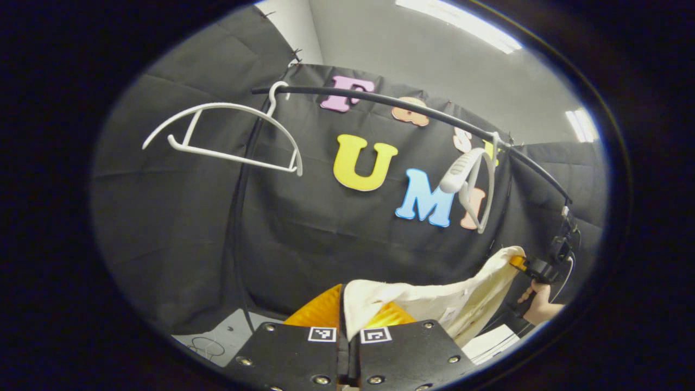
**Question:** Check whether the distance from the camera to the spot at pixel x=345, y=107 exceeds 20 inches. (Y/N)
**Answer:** Y.

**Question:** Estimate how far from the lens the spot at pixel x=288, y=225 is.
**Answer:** About 33.7 inches.

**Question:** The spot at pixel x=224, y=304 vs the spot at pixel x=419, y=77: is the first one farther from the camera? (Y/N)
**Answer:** N.

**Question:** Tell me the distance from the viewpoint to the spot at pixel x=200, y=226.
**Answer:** About 24.5 inches.

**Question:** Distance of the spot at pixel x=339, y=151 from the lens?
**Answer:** About 35.0 inches.

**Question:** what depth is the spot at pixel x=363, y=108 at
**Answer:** About 35.5 inches.

